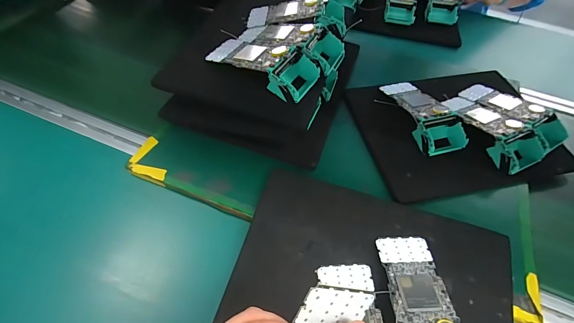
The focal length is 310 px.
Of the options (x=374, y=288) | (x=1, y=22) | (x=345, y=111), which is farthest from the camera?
(x=1, y=22)

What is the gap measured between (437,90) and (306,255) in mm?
431

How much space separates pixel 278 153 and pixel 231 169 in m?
0.079

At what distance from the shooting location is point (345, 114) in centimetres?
57.6

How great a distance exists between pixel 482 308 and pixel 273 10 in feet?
1.858

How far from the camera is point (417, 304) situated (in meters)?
0.343

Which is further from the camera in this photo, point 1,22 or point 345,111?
point 1,22

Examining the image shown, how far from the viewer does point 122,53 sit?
0.801 meters

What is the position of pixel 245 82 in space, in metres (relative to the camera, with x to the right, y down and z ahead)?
(-0.063, -0.121, 0.470)

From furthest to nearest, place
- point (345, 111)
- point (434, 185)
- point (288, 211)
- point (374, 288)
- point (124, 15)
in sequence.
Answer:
point (124, 15) > point (345, 111) > point (434, 185) > point (288, 211) > point (374, 288)

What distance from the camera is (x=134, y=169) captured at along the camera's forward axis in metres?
0.472

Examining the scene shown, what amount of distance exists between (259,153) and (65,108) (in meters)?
0.396

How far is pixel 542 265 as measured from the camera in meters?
0.598

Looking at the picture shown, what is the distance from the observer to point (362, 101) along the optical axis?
592mm

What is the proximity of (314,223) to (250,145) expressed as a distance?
0.157 meters

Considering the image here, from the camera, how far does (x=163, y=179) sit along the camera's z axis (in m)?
0.465

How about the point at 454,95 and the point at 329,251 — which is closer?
the point at 329,251

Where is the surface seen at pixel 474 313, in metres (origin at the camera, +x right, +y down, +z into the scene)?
(0.228, 0.185, 0.372)

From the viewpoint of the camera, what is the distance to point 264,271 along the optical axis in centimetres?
39.3

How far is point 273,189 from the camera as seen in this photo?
44.4cm

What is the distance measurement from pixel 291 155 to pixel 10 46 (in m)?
0.672

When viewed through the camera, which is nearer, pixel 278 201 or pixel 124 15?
pixel 278 201

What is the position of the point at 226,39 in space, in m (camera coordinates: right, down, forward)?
(-0.104, -0.209, 0.526)
